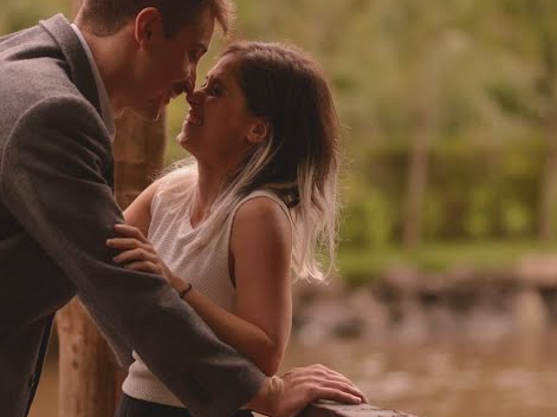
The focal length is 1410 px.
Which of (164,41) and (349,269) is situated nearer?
(164,41)

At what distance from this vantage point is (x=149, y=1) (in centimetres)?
239

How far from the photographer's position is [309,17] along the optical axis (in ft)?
54.2

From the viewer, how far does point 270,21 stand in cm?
1631

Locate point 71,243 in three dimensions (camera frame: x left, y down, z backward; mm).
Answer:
(322, 55, -2180)

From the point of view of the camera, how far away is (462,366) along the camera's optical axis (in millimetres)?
12633

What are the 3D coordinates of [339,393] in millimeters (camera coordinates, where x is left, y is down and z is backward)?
(-103, 313, -2377)

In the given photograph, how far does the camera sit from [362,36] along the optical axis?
16358 mm

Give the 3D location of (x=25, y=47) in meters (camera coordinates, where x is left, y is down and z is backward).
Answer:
(0.42, -0.27, -2.35)

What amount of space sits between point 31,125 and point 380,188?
1562 cm

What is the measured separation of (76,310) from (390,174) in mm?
14524

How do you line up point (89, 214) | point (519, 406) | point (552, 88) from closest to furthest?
point (89, 214) < point (519, 406) < point (552, 88)

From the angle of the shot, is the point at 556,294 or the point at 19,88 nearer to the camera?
the point at 19,88

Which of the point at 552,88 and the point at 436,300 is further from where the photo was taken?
the point at 552,88

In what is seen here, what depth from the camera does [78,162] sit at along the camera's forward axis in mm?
2185

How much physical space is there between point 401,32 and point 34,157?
14601 millimetres

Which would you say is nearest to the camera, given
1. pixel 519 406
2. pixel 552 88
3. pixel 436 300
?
pixel 519 406

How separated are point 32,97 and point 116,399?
1503 mm

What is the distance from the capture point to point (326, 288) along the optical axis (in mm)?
14442

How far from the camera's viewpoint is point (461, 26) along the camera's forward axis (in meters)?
17.2

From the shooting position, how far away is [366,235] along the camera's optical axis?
17.4m

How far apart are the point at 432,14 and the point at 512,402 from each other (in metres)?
6.52

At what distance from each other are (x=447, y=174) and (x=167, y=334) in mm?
16569
